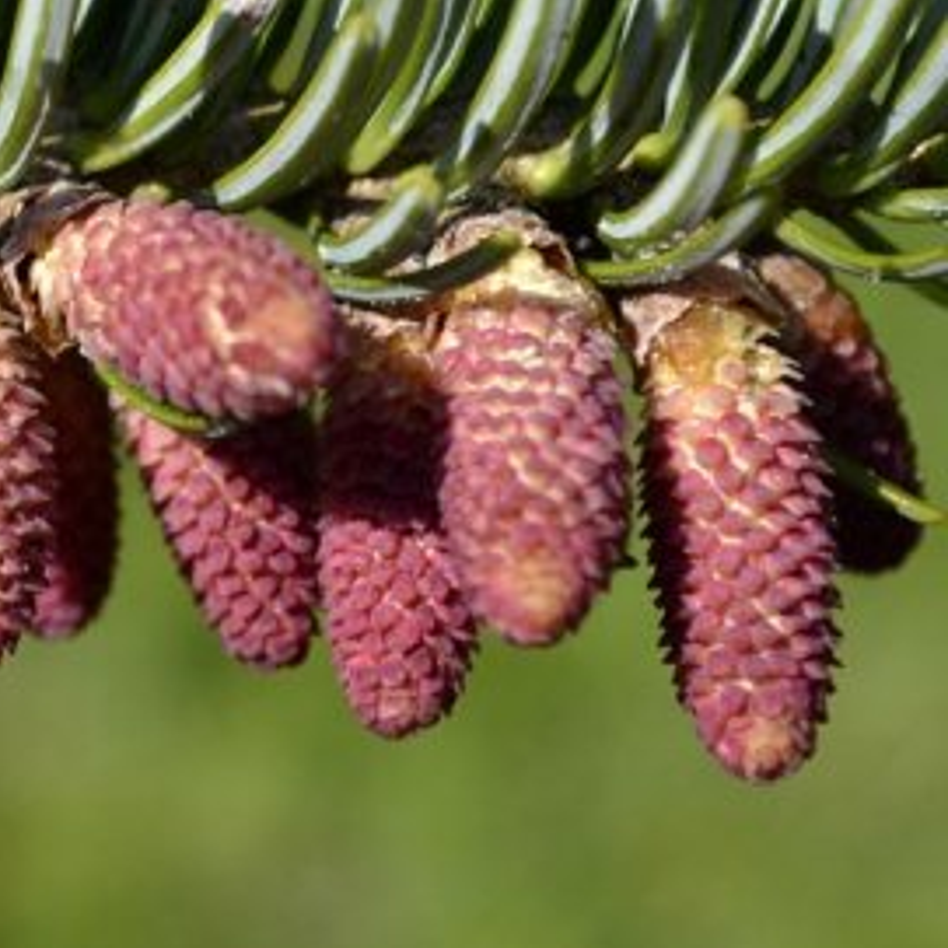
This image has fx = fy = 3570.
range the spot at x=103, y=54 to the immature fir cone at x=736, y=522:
3.1 centimeters
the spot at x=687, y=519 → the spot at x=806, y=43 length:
2.1 centimeters
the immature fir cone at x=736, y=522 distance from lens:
13.7 centimeters
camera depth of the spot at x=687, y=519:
13.9 centimeters
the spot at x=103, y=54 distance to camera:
14.4 centimeters
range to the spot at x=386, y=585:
13.7 centimeters
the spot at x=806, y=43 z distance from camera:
14.4 centimeters
